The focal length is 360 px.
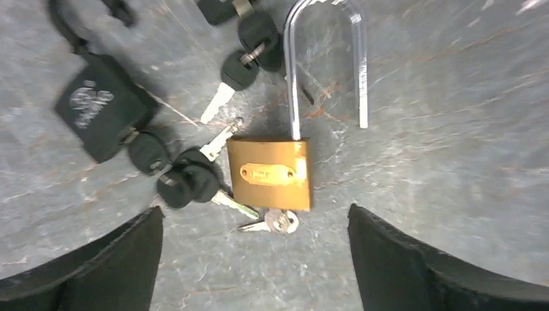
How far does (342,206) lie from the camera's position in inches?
9.85

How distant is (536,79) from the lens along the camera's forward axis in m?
0.218

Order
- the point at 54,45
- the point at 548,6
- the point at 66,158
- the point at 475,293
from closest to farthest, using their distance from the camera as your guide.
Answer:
1. the point at 475,293
2. the point at 548,6
3. the point at 54,45
4. the point at 66,158

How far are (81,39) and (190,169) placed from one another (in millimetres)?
106

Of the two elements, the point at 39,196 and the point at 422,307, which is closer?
the point at 422,307

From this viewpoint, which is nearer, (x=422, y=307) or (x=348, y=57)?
(x=422, y=307)

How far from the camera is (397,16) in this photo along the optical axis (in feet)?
0.709

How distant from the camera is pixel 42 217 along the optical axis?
27.6cm

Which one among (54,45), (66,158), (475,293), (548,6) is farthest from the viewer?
(66,158)

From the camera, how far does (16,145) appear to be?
261 mm

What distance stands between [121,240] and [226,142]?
14.1 centimetres

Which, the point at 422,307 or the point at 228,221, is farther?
the point at 228,221

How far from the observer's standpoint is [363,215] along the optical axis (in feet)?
0.433

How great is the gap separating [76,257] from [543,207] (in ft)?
0.895

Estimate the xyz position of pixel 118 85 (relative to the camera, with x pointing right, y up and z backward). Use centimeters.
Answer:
(-9.6, 4.2, -21.6)

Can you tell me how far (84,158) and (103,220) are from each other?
51mm

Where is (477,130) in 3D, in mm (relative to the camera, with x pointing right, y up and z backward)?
(128, 16, -229)

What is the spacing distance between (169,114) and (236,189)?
0.226 feet

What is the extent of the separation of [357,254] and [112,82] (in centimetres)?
17.4

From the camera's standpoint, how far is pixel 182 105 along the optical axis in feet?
0.792

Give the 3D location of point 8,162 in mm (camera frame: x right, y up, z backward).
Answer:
(-206, -5, -265)

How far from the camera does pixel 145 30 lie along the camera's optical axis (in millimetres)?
231

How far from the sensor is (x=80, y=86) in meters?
0.218
